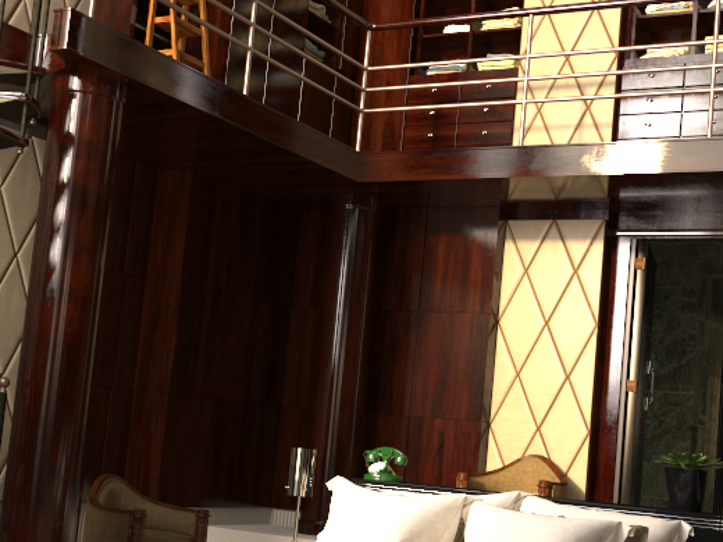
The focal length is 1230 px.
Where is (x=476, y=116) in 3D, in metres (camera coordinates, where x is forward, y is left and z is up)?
(7.32, -0.68, 0.92)

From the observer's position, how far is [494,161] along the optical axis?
6302mm

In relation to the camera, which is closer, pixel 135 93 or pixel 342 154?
pixel 135 93

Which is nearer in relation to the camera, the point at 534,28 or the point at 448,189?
the point at 448,189

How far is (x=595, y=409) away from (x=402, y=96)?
230cm

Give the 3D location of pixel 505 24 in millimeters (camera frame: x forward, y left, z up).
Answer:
(7430, -866, 1478)

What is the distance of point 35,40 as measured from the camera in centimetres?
486

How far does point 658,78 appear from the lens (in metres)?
6.77

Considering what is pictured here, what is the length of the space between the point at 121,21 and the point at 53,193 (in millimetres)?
1555

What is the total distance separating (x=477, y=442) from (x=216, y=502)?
1509 millimetres

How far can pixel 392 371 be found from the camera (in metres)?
7.14

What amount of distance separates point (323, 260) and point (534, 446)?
5.79 feet

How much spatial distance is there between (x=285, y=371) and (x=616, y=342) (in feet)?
6.70

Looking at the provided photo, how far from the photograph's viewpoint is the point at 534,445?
6.71 meters

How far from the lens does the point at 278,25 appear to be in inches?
280

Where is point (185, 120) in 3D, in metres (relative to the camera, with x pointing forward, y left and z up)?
(5.76, 0.80, 0.69)

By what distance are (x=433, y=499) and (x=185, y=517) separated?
8.08 ft

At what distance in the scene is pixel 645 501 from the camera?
313 inches

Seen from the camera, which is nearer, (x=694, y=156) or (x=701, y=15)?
(x=694, y=156)

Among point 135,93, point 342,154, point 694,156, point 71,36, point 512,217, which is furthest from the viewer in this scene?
point 512,217

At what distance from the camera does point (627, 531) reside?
356cm

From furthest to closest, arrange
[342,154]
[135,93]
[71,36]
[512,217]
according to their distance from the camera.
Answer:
[512,217] → [342,154] → [135,93] → [71,36]

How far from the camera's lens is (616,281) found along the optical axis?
22.2 ft
